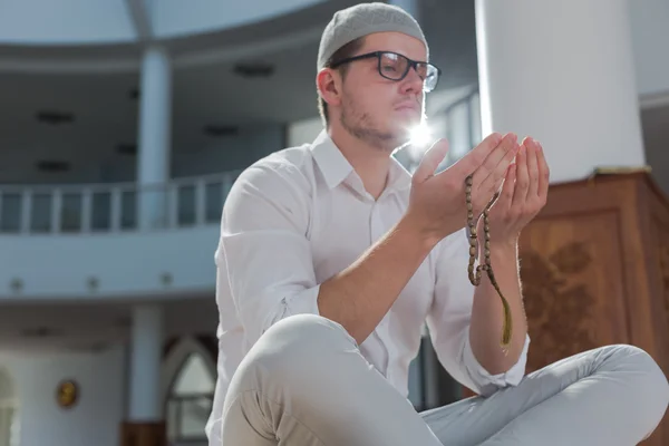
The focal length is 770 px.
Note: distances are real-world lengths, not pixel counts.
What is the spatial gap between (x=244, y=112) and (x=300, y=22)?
13.3 feet

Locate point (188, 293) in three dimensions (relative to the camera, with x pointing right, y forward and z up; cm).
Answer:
(-218, 1156, -106)

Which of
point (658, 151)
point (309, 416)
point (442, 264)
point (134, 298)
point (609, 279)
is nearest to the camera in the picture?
point (309, 416)

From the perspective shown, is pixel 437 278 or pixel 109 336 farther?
pixel 109 336

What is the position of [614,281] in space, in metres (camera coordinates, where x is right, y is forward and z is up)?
(1.15, 3.18, -0.24)

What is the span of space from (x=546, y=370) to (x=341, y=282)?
42 cm

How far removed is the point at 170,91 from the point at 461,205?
38.1ft

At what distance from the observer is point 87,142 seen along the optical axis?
660 inches

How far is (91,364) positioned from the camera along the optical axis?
699 inches

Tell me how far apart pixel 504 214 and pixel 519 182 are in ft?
0.25

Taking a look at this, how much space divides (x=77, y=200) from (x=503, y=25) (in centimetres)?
1280

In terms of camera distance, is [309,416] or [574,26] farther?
[574,26]

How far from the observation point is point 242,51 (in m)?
12.3

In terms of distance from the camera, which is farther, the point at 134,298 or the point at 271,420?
the point at 134,298

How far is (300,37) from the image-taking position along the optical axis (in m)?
11.7

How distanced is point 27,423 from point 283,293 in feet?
60.3

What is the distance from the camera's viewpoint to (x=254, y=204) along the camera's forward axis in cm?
160

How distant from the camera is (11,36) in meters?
12.2

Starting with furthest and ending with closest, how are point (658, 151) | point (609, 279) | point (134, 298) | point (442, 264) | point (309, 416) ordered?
point (134, 298)
point (658, 151)
point (609, 279)
point (442, 264)
point (309, 416)

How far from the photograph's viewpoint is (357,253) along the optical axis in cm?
174

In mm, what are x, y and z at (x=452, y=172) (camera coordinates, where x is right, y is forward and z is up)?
(203, 1331, 87)

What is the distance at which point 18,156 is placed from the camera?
17453 mm

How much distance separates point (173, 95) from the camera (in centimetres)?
1438
